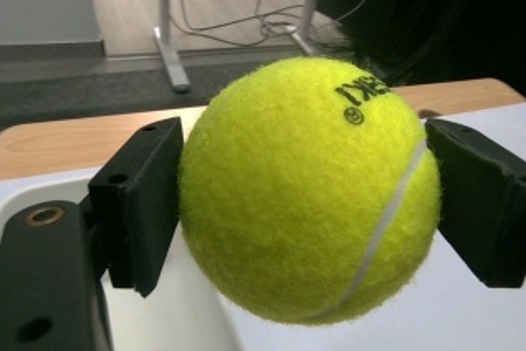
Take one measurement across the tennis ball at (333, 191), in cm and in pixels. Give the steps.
Actual span ≈ 6.6 cm
Endpoints: (179, 191), (439, 191)
Span in the image = 439 - 179 = 260 px
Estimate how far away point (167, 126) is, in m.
0.101
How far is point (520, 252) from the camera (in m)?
0.079
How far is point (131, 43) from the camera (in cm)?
174.2
